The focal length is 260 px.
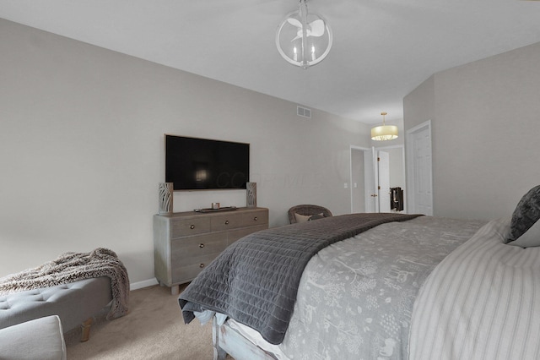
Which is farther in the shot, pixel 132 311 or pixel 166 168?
pixel 166 168

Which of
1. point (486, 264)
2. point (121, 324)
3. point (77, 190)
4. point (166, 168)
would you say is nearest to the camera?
point (486, 264)

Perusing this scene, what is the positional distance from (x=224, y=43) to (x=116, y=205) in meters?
2.05

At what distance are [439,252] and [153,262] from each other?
287 cm

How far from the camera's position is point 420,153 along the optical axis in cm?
405

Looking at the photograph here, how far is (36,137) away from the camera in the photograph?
7.86ft

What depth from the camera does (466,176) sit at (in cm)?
325

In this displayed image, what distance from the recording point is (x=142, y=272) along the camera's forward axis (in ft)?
9.64

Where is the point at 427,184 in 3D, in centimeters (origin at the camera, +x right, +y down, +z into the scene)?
(233, 7, 387)

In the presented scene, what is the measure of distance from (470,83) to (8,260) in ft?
16.9

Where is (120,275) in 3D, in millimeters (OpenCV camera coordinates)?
(-1251, 793, 2184)

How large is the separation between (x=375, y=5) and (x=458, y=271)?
213 centimetres

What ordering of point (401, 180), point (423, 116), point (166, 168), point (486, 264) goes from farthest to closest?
point (401, 180) → point (423, 116) → point (166, 168) → point (486, 264)

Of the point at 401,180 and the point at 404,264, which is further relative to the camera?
the point at 401,180

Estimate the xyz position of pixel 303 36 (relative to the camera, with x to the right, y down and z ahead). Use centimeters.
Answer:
(26, -113, 207)

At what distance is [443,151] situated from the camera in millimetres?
3443

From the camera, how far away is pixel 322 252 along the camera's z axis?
125 cm

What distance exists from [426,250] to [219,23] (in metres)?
2.37

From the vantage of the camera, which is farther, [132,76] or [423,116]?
[423,116]

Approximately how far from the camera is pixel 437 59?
308cm

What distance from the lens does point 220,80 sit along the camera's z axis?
11.8 ft

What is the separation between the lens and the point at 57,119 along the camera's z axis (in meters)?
2.49

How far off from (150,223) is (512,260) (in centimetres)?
306
